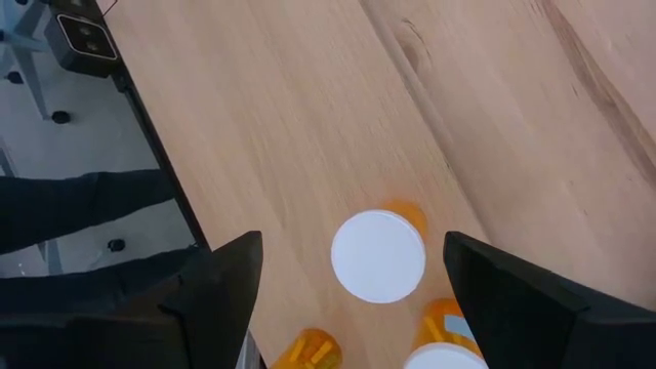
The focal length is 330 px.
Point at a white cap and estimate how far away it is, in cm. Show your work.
Location: (379, 252)
Endpoints: (331, 256), (424, 256)
Span in the image = 424 - 331 = 93 px
True span ≈ 4.4 cm
Distance = focal length · true span / span in the image = 330 · 4.4 / 93 = 15.6 cm
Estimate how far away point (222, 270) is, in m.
0.076
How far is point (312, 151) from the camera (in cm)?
23.6
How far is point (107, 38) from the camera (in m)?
0.337
